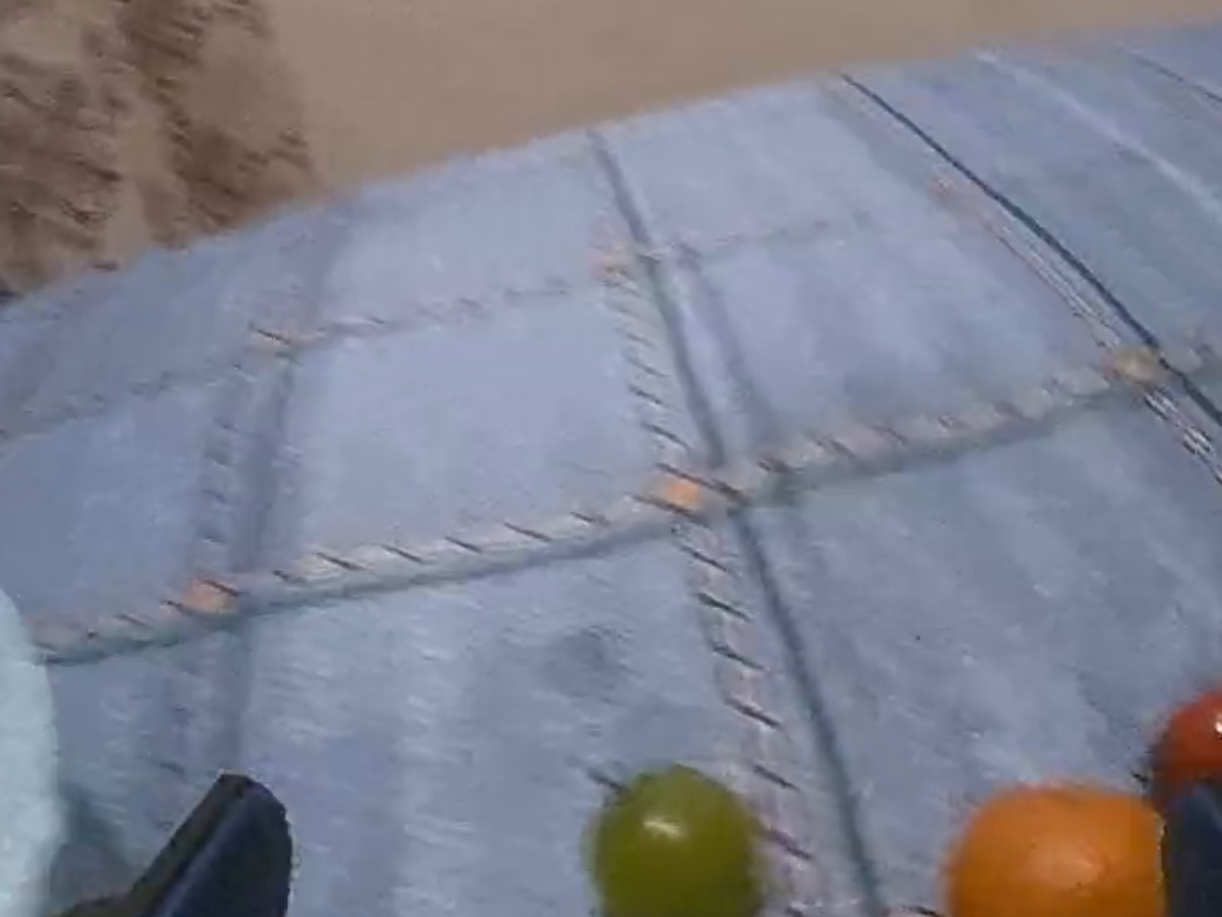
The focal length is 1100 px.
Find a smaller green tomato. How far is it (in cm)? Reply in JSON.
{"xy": [670, 861], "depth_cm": 16.8}
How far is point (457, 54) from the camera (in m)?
1.032
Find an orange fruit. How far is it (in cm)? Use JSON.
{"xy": [1057, 893], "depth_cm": 14.4}
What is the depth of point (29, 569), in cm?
28.0
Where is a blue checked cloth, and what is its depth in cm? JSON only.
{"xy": [551, 422], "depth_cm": 30.2}
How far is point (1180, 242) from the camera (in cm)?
32.9
